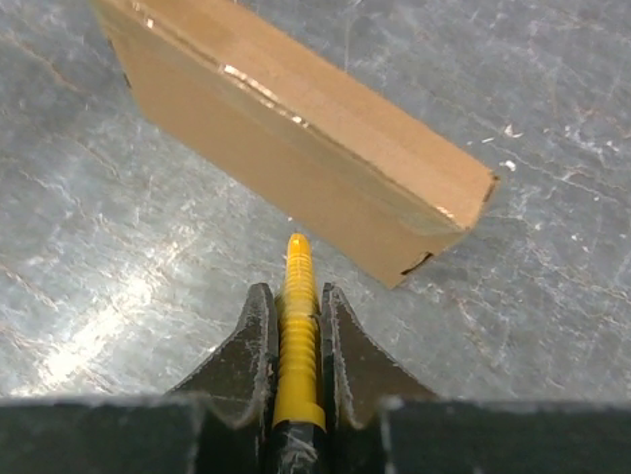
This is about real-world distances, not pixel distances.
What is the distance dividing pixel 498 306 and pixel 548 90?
0.523ft

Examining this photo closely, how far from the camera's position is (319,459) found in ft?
0.269

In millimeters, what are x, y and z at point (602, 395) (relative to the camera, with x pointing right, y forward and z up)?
(183, 335, -101)

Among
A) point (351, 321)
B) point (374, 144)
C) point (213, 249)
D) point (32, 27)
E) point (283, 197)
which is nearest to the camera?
point (351, 321)

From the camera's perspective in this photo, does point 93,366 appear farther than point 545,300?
No

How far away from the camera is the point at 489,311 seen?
0.341 m

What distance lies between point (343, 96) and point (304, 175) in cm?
5.8

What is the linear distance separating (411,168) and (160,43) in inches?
4.85

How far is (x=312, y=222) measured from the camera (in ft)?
1.085

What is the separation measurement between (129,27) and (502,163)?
251 millimetres

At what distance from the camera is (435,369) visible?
333 mm

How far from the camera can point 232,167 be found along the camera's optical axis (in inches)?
13.01

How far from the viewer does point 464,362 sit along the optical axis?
335 mm

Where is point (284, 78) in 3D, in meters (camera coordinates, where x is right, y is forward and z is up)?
(-0.013, 0.219, 0.066)

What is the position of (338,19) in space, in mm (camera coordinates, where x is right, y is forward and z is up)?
(16, 376, 156)

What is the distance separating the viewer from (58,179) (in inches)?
13.50

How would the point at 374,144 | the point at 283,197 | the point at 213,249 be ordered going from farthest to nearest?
the point at 213,249
the point at 283,197
the point at 374,144

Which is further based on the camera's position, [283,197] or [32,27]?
[32,27]

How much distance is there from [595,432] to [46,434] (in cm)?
3.5

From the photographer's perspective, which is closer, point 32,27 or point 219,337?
point 219,337

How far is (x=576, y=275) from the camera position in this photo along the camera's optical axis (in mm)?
349

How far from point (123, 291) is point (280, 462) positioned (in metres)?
0.275

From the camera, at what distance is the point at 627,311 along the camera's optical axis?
0.346 metres
